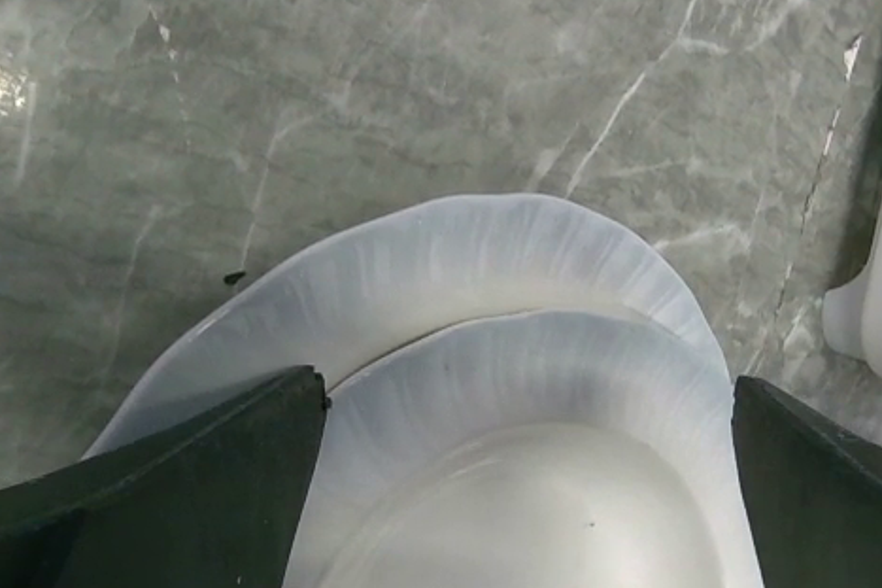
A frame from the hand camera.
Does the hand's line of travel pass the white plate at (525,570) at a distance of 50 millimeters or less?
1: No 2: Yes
1
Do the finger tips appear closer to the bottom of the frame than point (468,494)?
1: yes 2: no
2
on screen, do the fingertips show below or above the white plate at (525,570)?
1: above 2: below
1
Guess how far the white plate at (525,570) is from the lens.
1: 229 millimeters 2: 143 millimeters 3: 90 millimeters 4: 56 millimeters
1
